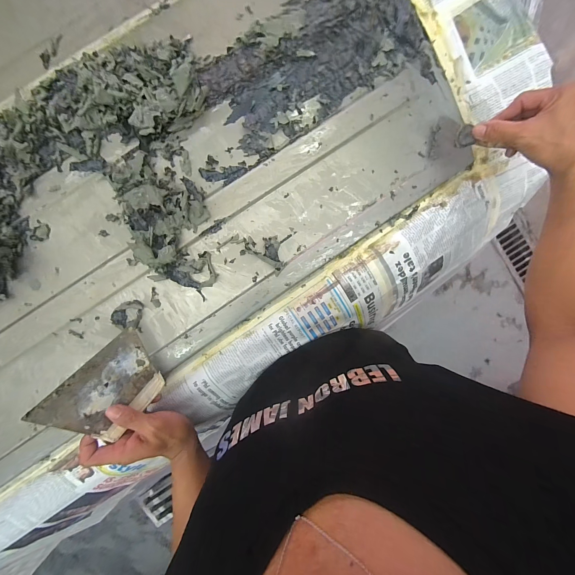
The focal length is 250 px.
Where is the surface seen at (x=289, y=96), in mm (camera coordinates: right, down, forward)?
(3, -291, 388)

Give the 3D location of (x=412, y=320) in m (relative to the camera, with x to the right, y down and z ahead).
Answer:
(0.936, 0.244, 1.902)

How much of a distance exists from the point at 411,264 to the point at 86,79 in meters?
0.551

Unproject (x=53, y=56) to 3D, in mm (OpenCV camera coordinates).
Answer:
(-335, -330, 363)

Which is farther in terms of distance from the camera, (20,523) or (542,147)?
(20,523)

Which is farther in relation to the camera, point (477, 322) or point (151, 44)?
point (477, 322)

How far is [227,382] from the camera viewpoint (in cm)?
41.3

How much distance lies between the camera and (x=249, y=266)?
402 millimetres

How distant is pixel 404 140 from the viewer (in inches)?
16.12

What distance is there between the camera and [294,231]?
0.406 meters

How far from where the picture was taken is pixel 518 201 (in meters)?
0.454

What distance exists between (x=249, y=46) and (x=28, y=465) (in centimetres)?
73.5

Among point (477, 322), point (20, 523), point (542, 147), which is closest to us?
point (542, 147)

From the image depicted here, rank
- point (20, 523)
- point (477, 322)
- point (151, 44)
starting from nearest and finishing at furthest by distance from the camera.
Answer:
point (151, 44), point (20, 523), point (477, 322)

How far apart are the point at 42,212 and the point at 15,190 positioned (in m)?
0.040

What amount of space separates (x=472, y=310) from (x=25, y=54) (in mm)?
2378

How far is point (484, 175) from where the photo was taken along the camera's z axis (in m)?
0.427

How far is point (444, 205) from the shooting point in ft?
1.369

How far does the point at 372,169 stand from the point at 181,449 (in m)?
0.514

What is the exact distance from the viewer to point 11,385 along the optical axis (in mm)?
383

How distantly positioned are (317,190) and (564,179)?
301 mm

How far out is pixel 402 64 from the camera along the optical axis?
0.396m

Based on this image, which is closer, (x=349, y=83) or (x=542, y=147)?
(x=542, y=147)
